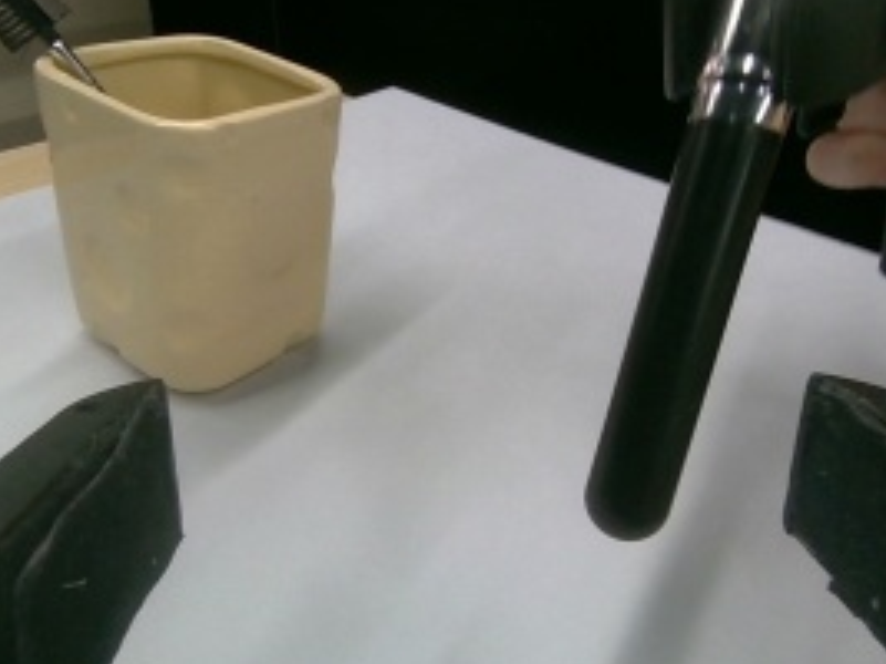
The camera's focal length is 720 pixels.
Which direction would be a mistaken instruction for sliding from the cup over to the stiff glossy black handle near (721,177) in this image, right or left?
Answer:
Left
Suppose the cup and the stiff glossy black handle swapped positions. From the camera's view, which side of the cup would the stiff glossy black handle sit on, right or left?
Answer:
Left
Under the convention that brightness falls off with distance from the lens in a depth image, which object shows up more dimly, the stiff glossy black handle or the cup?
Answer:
The cup
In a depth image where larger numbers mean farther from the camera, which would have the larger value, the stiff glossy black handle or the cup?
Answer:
The cup
